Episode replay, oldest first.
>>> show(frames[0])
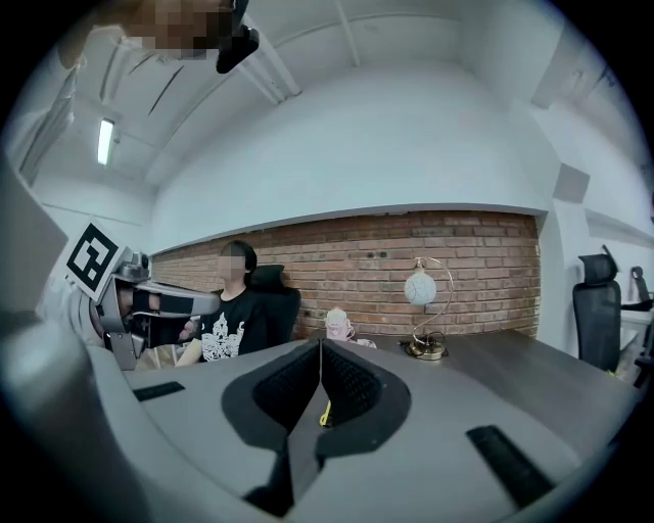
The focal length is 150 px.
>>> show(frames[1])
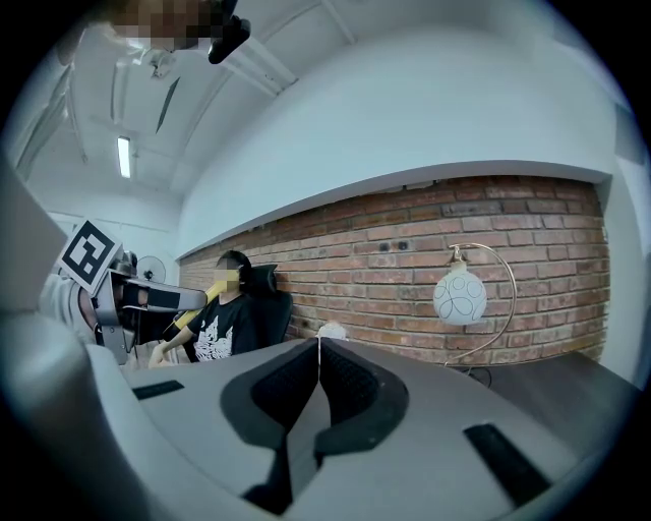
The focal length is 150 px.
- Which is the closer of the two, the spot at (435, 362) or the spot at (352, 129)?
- the spot at (435, 362)
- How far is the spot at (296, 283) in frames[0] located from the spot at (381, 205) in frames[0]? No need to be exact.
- about 0.67 m
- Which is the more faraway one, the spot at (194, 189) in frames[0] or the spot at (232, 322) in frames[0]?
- the spot at (194, 189) in frames[0]
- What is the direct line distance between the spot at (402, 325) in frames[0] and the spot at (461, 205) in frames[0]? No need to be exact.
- about 0.68 m
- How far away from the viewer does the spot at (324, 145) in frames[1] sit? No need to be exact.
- about 0.59 m
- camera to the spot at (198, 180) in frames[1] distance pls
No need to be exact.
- about 1.94 m
